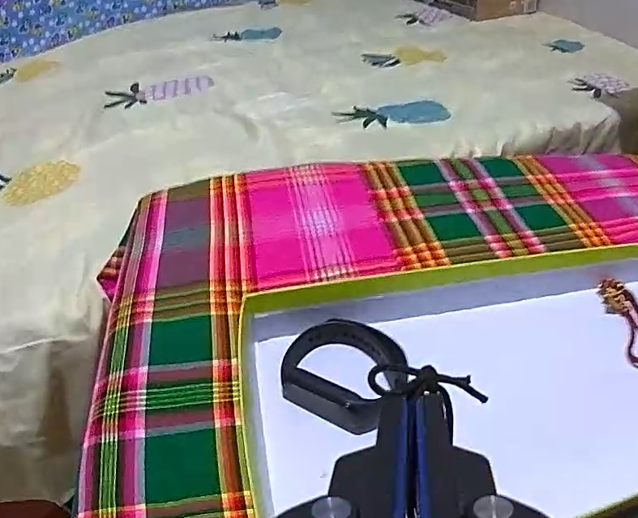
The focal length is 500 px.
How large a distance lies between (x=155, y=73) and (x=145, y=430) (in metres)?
0.84

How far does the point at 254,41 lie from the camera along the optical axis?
1041 mm

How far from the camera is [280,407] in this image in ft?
0.79

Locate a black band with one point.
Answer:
(335,373)

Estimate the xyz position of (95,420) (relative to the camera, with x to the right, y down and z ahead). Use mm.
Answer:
(-122, 82, 236)

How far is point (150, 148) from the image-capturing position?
0.64m

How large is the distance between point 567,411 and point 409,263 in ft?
0.47

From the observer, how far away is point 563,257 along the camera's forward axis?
0.28 m

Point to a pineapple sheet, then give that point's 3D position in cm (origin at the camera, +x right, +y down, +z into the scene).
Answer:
(173,113), at (-23.1, -22.2, 72.9)

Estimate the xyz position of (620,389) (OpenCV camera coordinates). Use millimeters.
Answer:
(164, 72, 232)

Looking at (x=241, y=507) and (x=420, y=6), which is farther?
(x=420, y=6)

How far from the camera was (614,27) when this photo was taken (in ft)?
3.81

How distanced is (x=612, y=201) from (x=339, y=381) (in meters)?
0.30

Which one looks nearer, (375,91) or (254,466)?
(254,466)

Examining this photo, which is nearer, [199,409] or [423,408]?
[423,408]

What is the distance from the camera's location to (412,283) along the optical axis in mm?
272

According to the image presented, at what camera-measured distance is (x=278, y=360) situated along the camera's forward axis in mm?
264

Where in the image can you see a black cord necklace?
(428, 381)

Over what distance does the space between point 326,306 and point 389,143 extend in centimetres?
40.0

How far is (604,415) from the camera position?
0.722 ft

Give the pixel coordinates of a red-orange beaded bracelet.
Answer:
[635, 324]
